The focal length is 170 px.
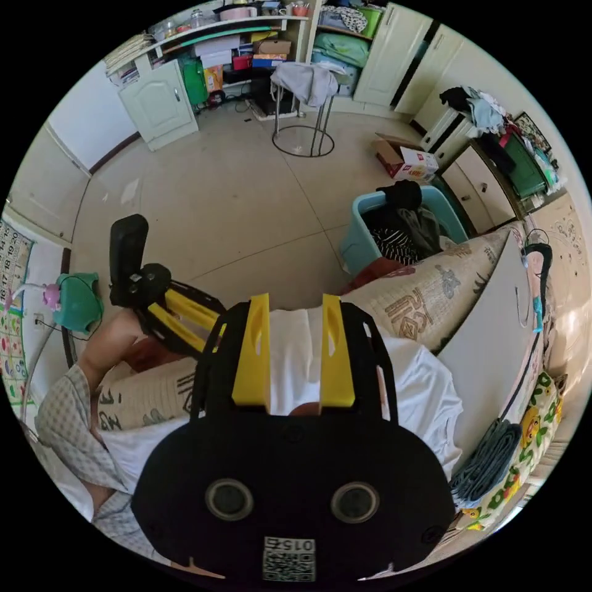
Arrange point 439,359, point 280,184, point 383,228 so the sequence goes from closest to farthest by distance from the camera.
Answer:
point 439,359 → point 383,228 → point 280,184

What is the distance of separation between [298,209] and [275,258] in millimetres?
240

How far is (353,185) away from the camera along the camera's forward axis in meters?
0.713

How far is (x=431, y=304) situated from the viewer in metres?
0.201

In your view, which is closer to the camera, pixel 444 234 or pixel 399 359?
pixel 399 359

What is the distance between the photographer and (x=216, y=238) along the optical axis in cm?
62.6

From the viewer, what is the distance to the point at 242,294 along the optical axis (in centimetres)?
60.5

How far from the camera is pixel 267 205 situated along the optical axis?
66.2 centimetres

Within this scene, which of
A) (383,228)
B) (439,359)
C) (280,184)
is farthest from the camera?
(280,184)

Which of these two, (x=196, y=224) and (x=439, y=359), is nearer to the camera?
(x=439, y=359)

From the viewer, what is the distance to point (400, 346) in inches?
7.10

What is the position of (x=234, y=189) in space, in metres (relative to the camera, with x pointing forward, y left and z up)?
(0.663, 0.266, 0.489)

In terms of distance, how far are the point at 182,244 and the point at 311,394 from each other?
72.7cm

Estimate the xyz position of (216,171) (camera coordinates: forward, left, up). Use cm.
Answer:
(67.4, 38.0, 63.2)

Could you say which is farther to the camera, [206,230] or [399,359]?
[206,230]

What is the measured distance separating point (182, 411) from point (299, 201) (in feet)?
2.537

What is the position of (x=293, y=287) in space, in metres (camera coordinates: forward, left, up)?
(0.626, -0.002, 0.044)

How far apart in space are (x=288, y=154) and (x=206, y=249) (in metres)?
0.638

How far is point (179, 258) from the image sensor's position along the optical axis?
602mm

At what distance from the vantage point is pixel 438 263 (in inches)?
9.28

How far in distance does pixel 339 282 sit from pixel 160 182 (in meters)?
1.065

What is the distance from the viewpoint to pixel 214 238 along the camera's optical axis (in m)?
0.626

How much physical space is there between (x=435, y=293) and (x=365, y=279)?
0.238m
